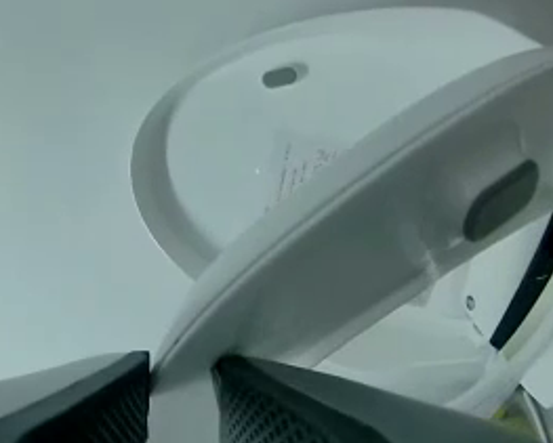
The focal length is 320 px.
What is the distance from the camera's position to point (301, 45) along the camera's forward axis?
1.115 ft

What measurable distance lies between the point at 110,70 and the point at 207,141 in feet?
0.54

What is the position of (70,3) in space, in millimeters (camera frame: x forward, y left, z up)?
(303, 253, 294)

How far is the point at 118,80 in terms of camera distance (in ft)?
1.18

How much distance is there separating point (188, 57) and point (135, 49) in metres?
0.07

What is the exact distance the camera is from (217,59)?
0.35m

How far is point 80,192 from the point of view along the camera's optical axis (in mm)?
412

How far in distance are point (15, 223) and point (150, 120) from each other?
29.9cm

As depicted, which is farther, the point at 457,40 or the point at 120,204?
the point at 120,204

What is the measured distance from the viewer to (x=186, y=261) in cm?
46.5

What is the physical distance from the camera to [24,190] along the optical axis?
390 mm

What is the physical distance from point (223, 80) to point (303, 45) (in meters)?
0.10

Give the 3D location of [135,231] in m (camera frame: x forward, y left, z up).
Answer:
(0.451, 0.214, -0.017)

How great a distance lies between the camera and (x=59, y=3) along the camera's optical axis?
299 millimetres

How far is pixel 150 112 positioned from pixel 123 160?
0.271ft

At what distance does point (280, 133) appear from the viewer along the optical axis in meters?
0.40

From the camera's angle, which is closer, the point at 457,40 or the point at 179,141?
the point at 457,40

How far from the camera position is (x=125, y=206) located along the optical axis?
17.06 inches

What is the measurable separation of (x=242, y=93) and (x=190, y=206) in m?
0.18

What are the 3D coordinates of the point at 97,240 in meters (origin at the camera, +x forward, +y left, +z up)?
(0.445, 0.279, -0.032)
